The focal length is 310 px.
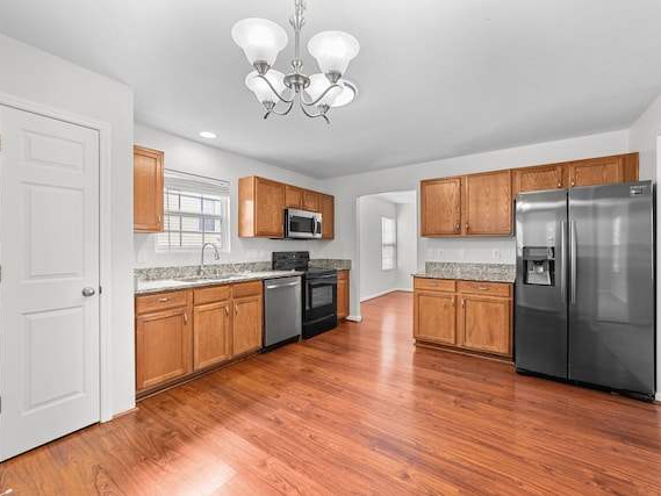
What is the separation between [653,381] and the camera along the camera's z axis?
8.09 ft

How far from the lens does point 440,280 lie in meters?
3.73

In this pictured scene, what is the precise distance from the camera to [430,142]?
3.58 meters

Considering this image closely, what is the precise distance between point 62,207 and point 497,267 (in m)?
4.35

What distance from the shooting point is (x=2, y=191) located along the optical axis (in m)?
1.79

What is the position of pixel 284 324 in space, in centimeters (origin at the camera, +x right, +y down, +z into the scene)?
(-58, 96, 386)

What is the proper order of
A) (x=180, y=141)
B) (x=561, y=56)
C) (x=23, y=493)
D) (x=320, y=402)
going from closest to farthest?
(x=23, y=493), (x=561, y=56), (x=320, y=402), (x=180, y=141)

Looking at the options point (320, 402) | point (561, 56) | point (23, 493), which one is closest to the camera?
point (23, 493)

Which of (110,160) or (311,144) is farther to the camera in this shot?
(311,144)

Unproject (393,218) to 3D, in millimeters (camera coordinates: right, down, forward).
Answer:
(1775, -821, 8653)

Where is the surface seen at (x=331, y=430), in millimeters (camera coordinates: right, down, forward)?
(9, 1249, 2104)

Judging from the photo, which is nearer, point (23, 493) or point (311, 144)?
point (23, 493)

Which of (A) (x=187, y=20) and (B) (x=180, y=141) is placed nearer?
(A) (x=187, y=20)

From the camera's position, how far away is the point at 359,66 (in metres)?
2.07

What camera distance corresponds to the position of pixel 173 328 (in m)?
2.74

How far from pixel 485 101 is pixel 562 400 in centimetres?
256

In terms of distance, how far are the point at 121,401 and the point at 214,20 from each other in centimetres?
263

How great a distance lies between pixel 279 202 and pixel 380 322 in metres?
2.59

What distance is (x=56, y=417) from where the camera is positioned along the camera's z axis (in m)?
2.00

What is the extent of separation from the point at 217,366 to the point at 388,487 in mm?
2162

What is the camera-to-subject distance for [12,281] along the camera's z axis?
1.83 metres

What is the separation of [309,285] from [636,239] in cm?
337

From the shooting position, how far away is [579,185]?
3210mm
